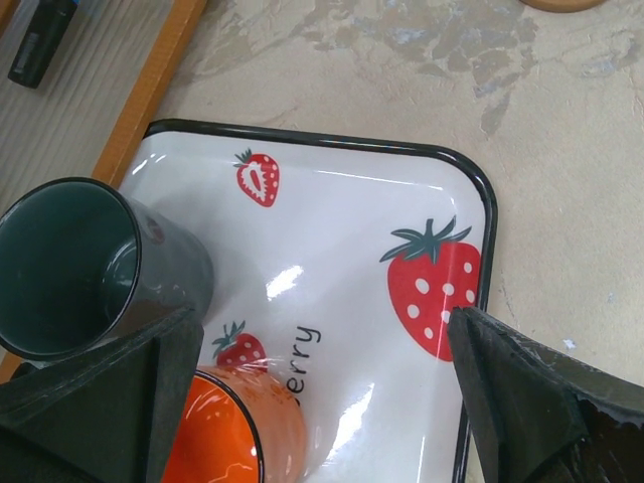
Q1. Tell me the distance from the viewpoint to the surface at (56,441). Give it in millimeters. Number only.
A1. 79

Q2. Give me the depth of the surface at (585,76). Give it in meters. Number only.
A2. 0.275

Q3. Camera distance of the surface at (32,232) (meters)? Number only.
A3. 0.240

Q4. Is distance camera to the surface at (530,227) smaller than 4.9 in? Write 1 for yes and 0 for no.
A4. 0

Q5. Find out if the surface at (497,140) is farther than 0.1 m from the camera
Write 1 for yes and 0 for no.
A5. 1

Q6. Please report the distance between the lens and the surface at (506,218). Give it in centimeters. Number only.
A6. 26.5

